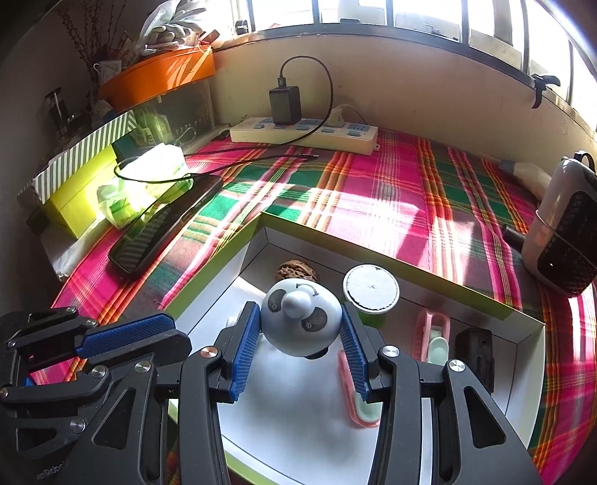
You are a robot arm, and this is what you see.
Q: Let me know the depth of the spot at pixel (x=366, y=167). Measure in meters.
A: 0.280 m.
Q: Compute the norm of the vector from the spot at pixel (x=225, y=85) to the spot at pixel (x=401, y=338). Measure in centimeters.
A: 56.6 cm.
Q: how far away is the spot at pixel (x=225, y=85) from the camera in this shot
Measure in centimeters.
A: 41.0 cm.
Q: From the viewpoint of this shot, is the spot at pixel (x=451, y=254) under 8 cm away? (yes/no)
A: No.
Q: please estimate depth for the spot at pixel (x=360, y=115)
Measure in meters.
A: 0.369 m.
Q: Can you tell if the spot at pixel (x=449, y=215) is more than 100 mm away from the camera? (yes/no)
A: Yes.
